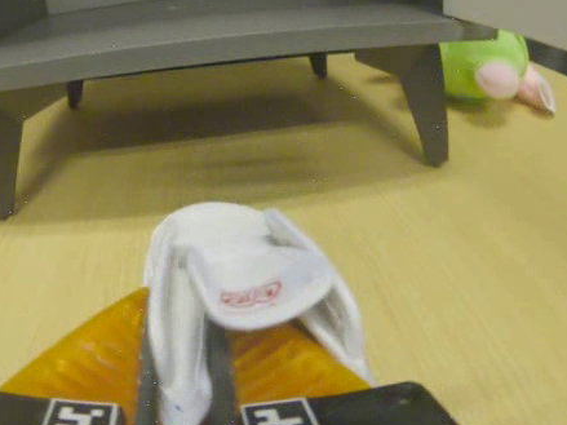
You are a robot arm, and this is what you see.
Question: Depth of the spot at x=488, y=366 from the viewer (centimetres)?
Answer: The spot at x=488, y=366 sits about 17.1 cm away.

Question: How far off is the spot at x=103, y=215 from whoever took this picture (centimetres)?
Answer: I'd estimate 26.6 cm.

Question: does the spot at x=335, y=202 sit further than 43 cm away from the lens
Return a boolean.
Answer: false

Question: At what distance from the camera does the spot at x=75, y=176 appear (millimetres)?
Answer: Depth: 306 mm.

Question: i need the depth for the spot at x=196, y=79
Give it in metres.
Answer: Its depth is about 0.494 m.

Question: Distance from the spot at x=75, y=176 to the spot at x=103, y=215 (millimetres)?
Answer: Best guess: 69 mm.

